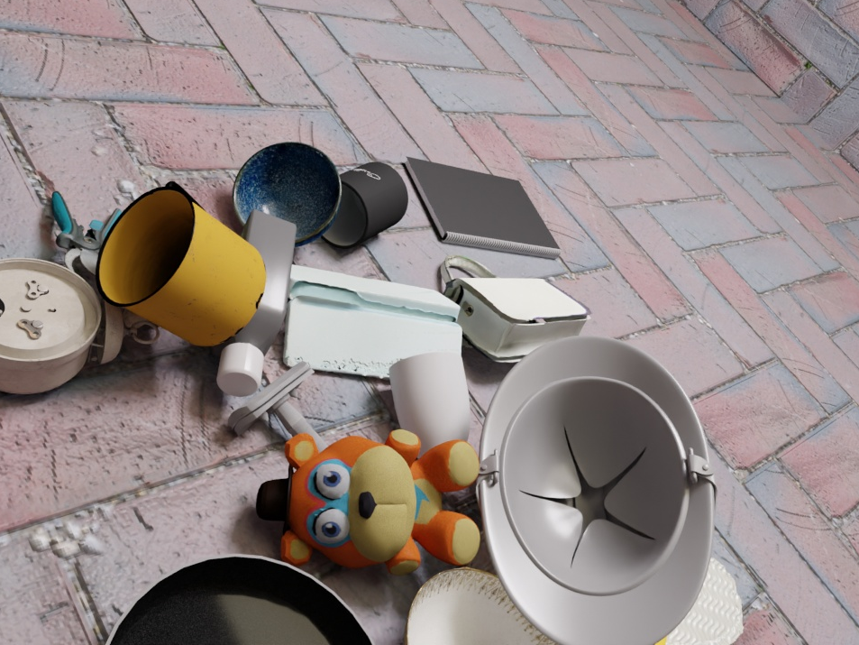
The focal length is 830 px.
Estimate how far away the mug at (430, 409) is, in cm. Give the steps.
Edge pixels: (420, 354), (436, 446)
Physical size ≈ 8.9 cm
Apparent size = √((436 - 420)² + (446 - 354)²) = 93 px
Depth = focal length · physical size / apparent size = 830 · 8.9 / 93 = 79.4 cm
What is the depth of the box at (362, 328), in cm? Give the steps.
Edge pixels: (286, 317), (462, 345)
Physical size ≈ 18.1 cm
Apparent size = √((462 - 286)² + (345 - 317)²) = 178 px
Depth = focal length · physical size / apparent size = 830 · 18.1 / 178 = 84.4 cm
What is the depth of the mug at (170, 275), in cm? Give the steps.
Edge pixels: (113, 224), (252, 317)
Physical size ≈ 13.4 cm
Apparent size = √((252 - 113)² + (317 - 224)²) = 167 px
Depth = focal length · physical size / apparent size = 830 · 13.4 / 167 = 66.6 cm
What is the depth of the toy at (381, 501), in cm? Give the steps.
Edge pixels: (260, 486), (475, 482)
Physical size ≈ 16.9 cm
Apparent size = √((475 - 260)² + (486 - 482)²) = 215 px
Depth = focal length · physical size / apparent size = 830 · 16.9 / 215 = 65.2 cm
